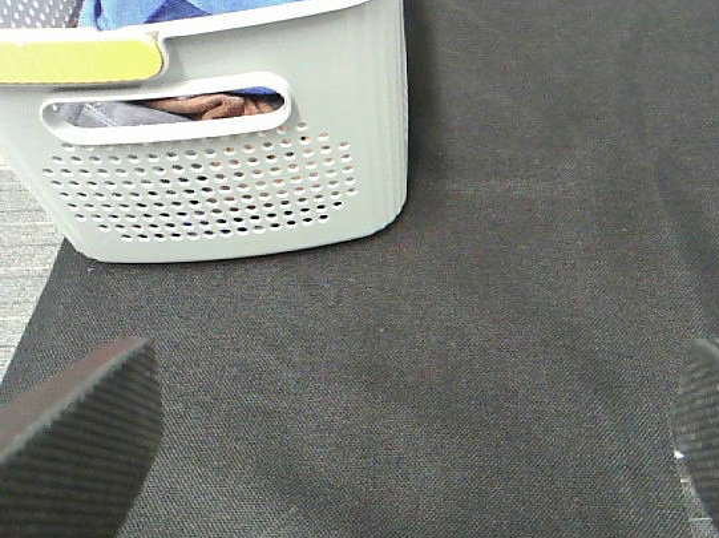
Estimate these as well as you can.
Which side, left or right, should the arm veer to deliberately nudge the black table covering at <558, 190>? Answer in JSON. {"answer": "right"}
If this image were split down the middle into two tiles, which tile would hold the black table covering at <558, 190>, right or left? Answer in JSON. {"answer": "right"}
